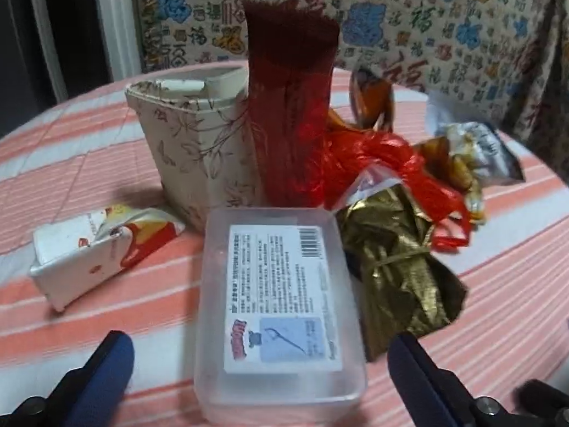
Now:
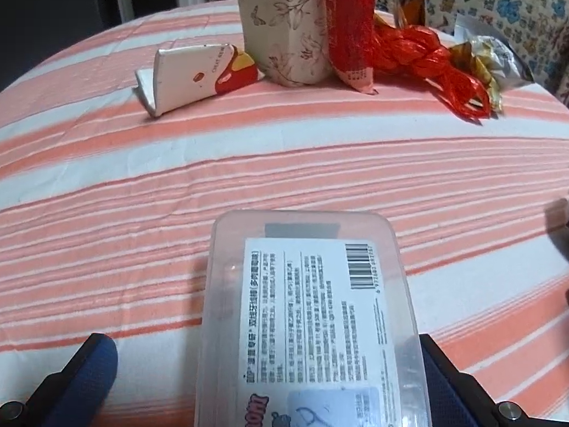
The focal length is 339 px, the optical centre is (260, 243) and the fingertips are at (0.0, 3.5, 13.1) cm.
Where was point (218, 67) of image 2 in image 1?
[117, 255]
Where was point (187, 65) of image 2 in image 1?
[72, 271]
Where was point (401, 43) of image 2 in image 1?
[361, 161]
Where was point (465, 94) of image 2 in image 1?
[441, 212]
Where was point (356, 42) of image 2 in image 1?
[300, 186]
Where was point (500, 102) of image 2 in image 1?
[481, 208]
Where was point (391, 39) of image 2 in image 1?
[347, 157]
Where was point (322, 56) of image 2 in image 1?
[256, 198]
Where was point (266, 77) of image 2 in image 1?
[187, 228]
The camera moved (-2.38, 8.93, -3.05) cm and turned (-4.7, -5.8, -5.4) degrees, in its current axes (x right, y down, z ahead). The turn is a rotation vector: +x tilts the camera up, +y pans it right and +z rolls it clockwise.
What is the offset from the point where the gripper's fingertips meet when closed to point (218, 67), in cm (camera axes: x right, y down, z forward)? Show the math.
In image 1: (117, 255)
Lens distortion: too large to triangulate
Depth by eye ≈ 17.6 cm
Right of the camera ≈ -2.4 cm
Down from the camera ≈ -10.1 cm
Offset = (right, down, depth) - fingertips = (-2.4, -10.1, 17.6) - (0.0, 3.5, 13.1) = (-2.4, -13.6, 4.5) cm
Would the fingertips close on that exact spot? no
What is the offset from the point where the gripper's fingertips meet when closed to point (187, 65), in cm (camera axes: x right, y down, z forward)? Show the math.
In image 1: (72, 271)
Lens distortion: too large to triangulate
Depth by eye ≈ 16.2 cm
Right of the camera ≈ -4.0 cm
Down from the camera ≈ -9.6 cm
Offset = (right, down, depth) - fingertips = (-4.0, -9.6, 16.2) - (0.0, 3.5, 13.1) = (-4.0, -13.1, 3.1) cm
Would the fingertips close on that exact spot? no
